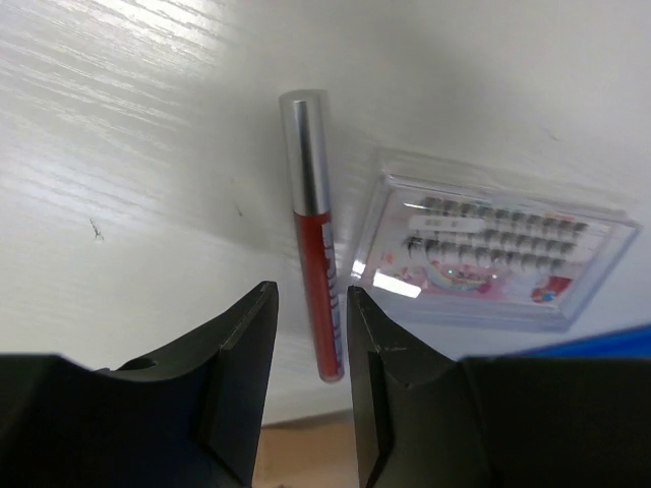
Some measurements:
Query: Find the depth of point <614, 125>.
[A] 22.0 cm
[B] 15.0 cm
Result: [B] 15.0 cm
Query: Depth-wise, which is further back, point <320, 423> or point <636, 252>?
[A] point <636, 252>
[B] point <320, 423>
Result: [B] point <320, 423>
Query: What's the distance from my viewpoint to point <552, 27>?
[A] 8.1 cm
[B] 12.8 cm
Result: [B] 12.8 cm
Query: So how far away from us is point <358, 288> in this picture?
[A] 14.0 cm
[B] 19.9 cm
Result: [A] 14.0 cm
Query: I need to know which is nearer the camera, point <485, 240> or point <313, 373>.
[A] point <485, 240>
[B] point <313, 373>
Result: [A] point <485, 240>
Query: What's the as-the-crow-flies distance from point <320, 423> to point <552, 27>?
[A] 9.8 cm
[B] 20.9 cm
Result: [B] 20.9 cm
